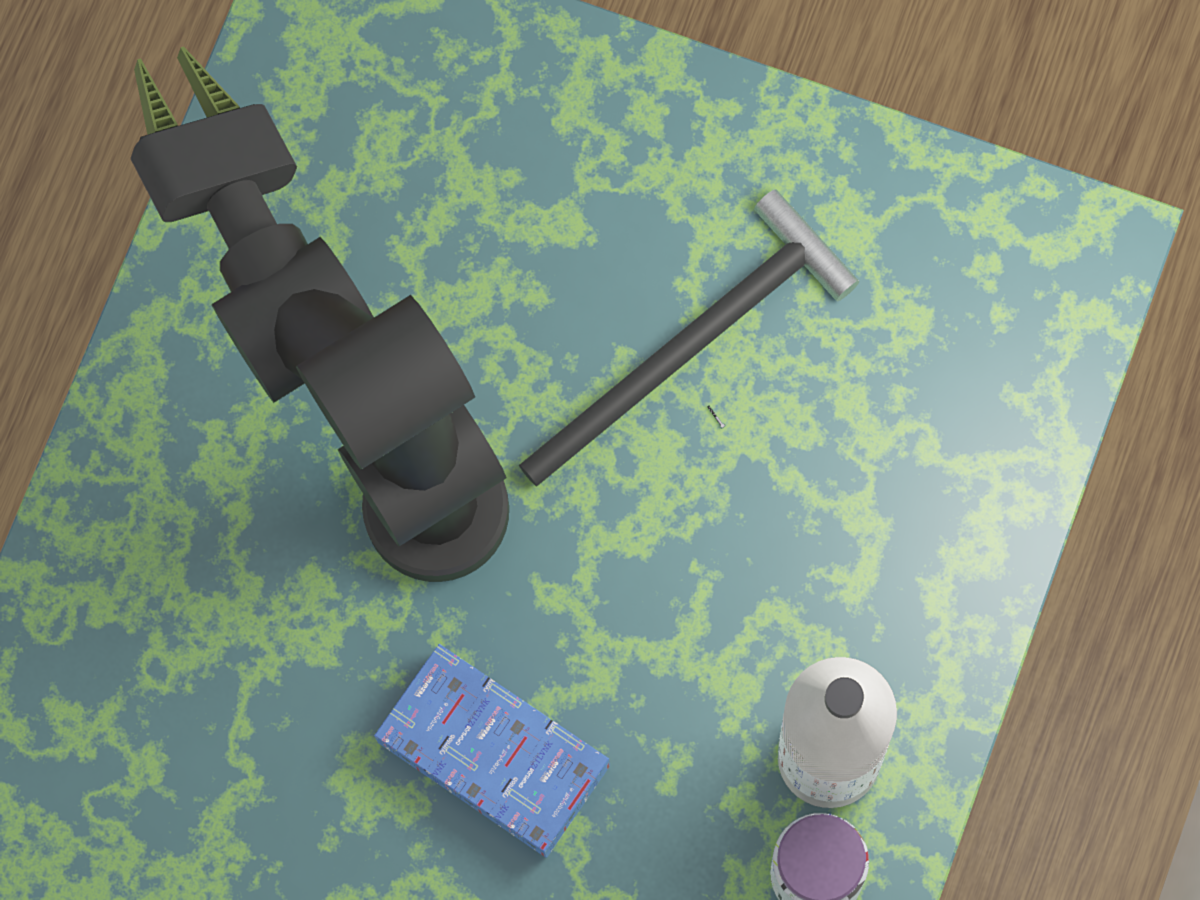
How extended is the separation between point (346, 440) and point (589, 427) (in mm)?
418

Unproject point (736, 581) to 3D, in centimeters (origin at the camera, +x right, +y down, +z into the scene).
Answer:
(11.7, 11.3, 307.7)

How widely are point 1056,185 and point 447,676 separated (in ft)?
2.271

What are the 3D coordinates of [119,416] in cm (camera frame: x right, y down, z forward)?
(-42.0, -2.9, 312.5)

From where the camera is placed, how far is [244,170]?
2.924m

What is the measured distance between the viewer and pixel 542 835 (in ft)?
9.804

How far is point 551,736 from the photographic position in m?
3.008

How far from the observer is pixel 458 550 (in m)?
3.054

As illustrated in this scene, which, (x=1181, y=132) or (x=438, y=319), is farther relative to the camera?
(x=1181, y=132)

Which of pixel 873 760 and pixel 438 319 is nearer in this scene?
pixel 873 760

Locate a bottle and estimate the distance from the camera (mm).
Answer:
(835, 731), 2769 mm

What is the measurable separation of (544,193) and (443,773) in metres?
0.530

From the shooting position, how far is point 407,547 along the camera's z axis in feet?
10.024

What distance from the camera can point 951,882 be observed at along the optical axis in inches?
152.07

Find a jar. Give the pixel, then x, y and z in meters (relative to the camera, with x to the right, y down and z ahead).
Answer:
(819,860), at (0.178, 0.333, 2.905)

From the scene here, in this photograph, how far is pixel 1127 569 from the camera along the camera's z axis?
12.918 feet

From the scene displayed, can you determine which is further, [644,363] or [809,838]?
[644,363]

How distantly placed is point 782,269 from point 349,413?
55.3 cm

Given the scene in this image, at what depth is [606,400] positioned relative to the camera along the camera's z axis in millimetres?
3092
